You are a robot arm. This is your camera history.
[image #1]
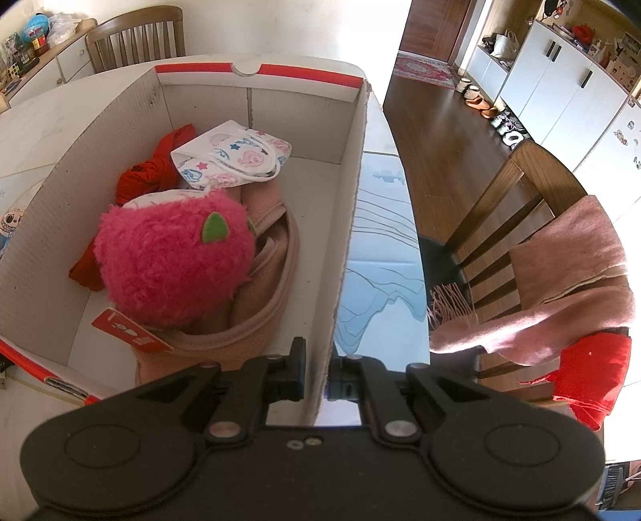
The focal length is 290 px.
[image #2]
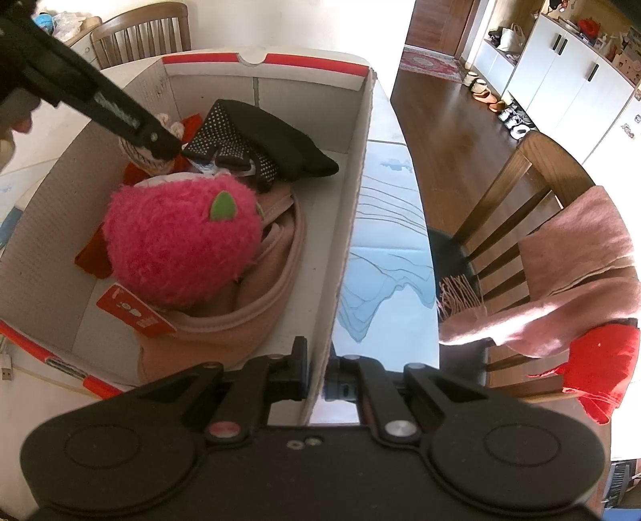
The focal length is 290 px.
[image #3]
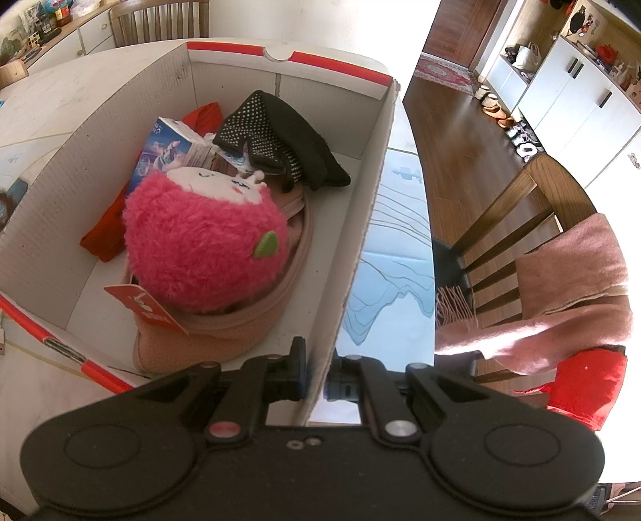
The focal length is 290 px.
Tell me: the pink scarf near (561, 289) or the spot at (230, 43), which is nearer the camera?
the spot at (230, 43)
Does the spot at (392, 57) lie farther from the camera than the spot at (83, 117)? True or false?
true
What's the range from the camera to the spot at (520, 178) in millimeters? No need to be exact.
approx. 485 mm
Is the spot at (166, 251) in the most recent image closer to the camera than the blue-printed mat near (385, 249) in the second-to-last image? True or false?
true
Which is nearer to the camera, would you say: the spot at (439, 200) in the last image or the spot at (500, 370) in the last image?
the spot at (500, 370) in the last image
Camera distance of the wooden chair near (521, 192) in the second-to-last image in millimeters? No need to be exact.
approx. 1361 mm
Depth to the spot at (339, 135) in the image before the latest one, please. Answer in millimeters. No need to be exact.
approx. 301 mm
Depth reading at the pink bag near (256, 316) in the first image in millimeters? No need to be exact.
approx. 198 mm
